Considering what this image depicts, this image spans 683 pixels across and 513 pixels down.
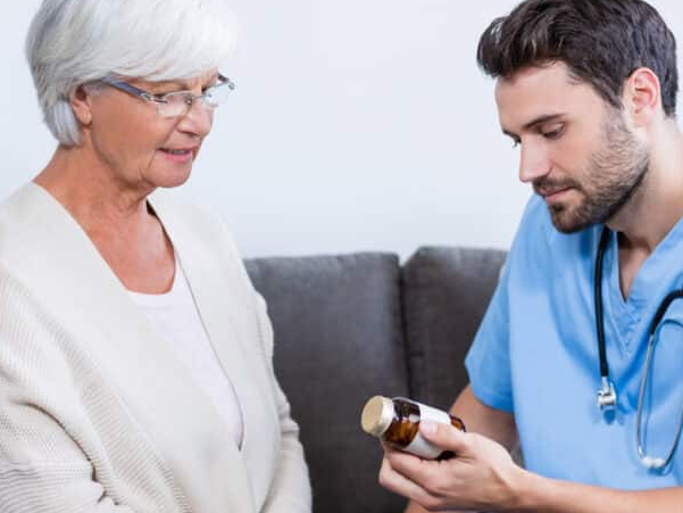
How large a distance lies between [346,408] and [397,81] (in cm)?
66

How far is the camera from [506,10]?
2.53 m

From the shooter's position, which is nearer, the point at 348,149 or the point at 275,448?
the point at 275,448

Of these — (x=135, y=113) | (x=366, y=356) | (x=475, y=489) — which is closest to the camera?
(x=475, y=489)

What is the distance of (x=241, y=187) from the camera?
98.1 inches

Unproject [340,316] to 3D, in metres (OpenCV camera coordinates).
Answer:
(0.00, 0.10, 2.28)

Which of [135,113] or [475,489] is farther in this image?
[135,113]

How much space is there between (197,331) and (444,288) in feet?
2.02

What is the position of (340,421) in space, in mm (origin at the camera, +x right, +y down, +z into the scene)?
(-2, 275, 2240)

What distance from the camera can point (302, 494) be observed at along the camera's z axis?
74.4 inches

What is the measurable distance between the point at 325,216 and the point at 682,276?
0.95 meters

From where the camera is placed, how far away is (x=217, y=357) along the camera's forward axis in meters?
1.82

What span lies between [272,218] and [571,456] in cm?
93

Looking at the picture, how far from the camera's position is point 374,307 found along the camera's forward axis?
2.30 metres

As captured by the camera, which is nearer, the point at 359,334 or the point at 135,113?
the point at 135,113

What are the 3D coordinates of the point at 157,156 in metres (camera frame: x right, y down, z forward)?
(-0.24, -0.13, 1.74)

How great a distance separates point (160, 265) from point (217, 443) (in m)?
0.27

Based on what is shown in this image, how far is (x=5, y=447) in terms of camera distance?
5.14ft

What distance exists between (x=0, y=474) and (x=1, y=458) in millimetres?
19

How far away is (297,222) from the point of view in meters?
2.52

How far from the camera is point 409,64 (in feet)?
8.30

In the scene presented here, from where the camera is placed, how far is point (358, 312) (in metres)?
2.29

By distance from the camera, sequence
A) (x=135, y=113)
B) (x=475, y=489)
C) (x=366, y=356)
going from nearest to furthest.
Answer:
(x=475, y=489) → (x=135, y=113) → (x=366, y=356)
